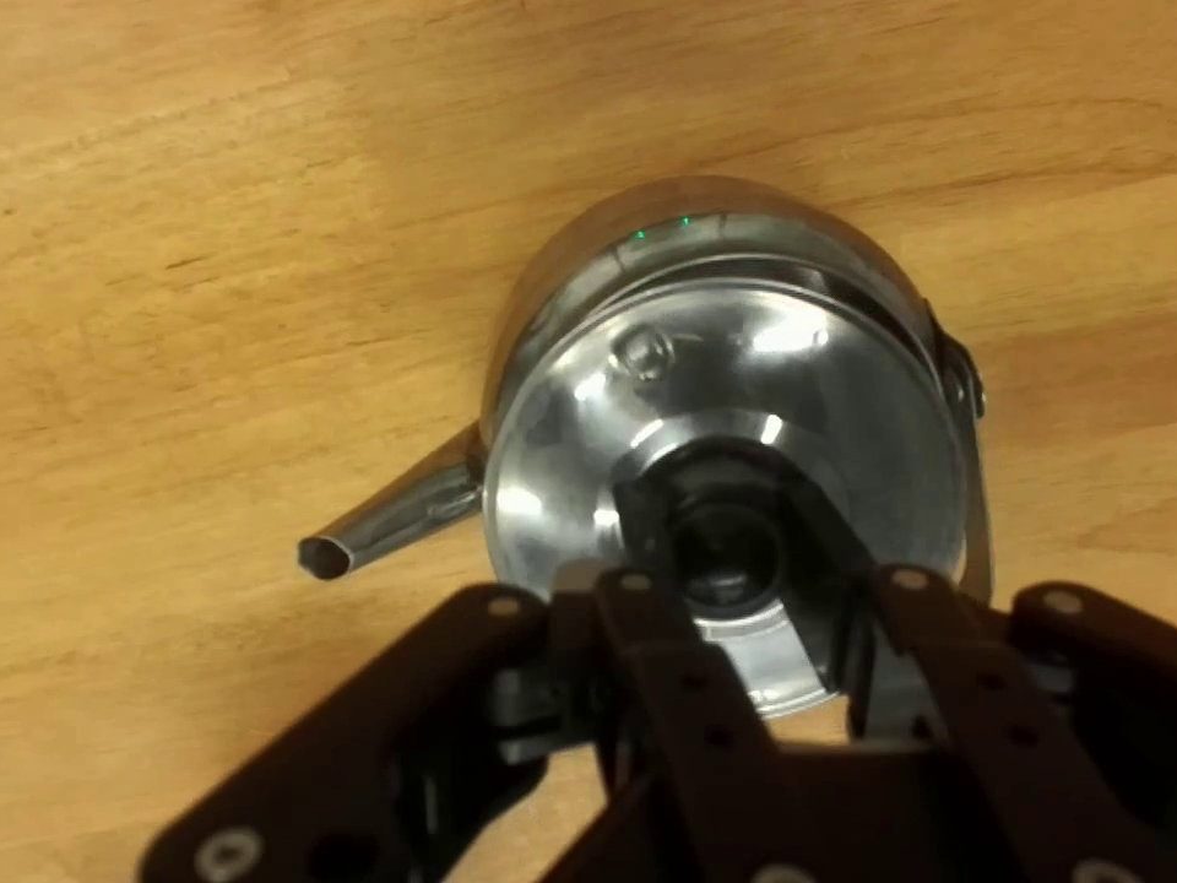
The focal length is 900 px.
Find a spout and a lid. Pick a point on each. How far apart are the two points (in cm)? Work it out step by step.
Spout: at (427, 500), depth: about 19.4 cm
Lid: at (748, 359), depth: about 15.9 cm
Offset in the image plane: about 6.8 cm
Depth offset = 19.4 - 15.9 = 3.5 cm
Straight-line distance = sqrt(offset in the image plane^2 + depth offset^2) = sqrt(6.8^2 + 3.5^2) = 7.6 cm
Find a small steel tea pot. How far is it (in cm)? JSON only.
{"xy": [716, 320], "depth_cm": 15.8}
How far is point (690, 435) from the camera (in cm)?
16.3
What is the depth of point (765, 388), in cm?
16.0
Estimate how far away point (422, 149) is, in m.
0.244
